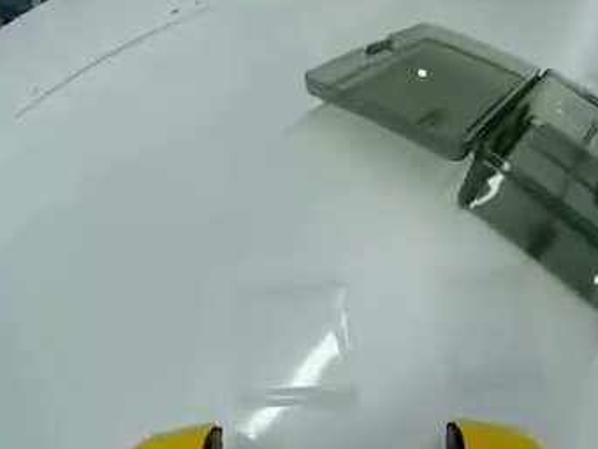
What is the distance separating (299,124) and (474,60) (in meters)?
0.164

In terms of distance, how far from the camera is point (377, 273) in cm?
17.8

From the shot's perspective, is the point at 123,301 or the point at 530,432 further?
the point at 123,301

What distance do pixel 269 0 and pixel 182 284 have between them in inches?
15.10

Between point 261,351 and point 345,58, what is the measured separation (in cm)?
20.2

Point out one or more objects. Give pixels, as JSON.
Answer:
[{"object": "faint clear sheet", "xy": [296, 345]}]

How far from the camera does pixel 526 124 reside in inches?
9.72

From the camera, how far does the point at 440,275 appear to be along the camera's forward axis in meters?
0.176

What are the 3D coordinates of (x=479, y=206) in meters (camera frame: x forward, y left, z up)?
(0.192, -0.101, 0.012)

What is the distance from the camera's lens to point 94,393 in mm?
143

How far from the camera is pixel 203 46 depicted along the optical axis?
328 millimetres

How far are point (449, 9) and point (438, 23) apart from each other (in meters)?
0.073

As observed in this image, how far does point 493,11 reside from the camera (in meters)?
0.426

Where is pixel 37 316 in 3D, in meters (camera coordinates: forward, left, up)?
(0.166, 0.148, -0.046)

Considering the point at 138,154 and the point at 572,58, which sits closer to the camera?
the point at 138,154

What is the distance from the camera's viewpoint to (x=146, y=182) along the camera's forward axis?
0.219 meters

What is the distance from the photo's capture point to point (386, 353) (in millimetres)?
154

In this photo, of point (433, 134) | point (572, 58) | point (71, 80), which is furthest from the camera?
point (572, 58)
